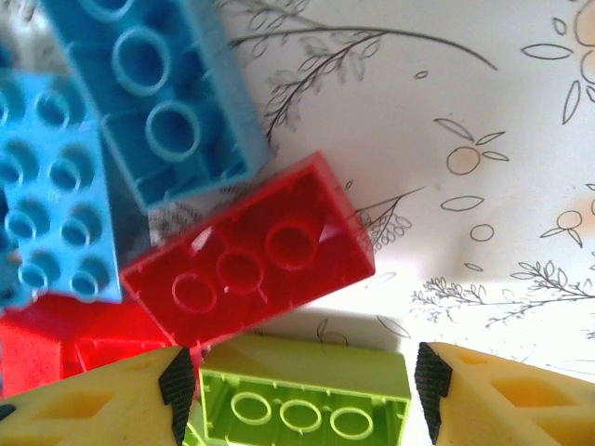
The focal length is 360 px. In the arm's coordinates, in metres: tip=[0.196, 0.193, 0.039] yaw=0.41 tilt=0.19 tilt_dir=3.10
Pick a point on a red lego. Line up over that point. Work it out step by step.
Red lego: at (246, 266)
Spot straight below the gripper: (318, 297)
Offset right in the image ≈ -0.017 m
Offset up in the image ≈ 0.021 m
Image right, in the arm's axes = (cos(yaw), sin(yaw)) = (cos(0.41), sin(0.41)) = (0.917, 0.399)
Image up, in the arm's axes = (-sin(yaw), cos(yaw)) = (-0.399, 0.917)
Move = offset right × image right + offset up × image up = -0.017 × (0.917, 0.399) + 0.021 × (-0.399, 0.917) = (-0.024, 0.012) m
Target = tip + move = (0.196, 0.193) + (-0.024, 0.012) = (0.172, 0.205) m
Length of the move = √((-0.024)² + 0.012²) = 0.027 m
Lined up before moving (within 0.02 m)? 0.027 ≥ 0.02, so no
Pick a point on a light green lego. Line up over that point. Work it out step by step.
Light green lego: at (297, 409)
Spot straight below the gripper: (318, 297)
Offset right in the image ≈ -0.005 m
Offset up in the image ≈ -0.032 m
Image right, in the arm's axes = (cos(yaw), sin(yaw)) = (cos(0.41), sin(0.41)) = (0.917, 0.399)
Image up, in the arm's axes = (-sin(yaw), cos(yaw)) = (-0.399, 0.917)
Move = offset right × image right + offset up × image up = -0.005 × (0.917, 0.399) + (-0.032) × (-0.399, 0.917) = (0.008, -0.031) m
Target = tip + move = (0.196, 0.193) + (0.008, -0.031) = (0.204, 0.162) m
Length of the move = √(0.008² + (-0.031)²) = 0.032 m
Lined up before moving (within 0.02 m)? 0.032 ≥ 0.02, so no
